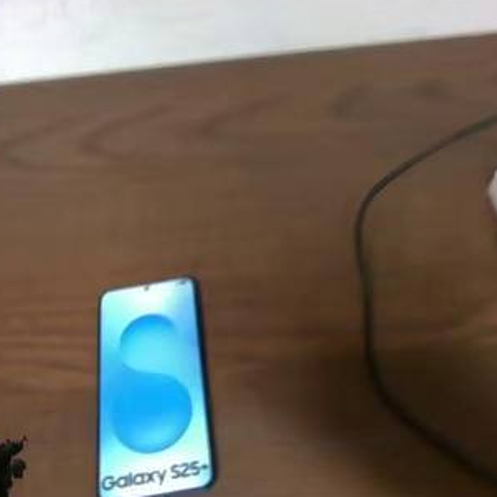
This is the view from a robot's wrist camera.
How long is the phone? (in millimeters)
About 153 mm
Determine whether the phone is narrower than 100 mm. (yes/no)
Yes
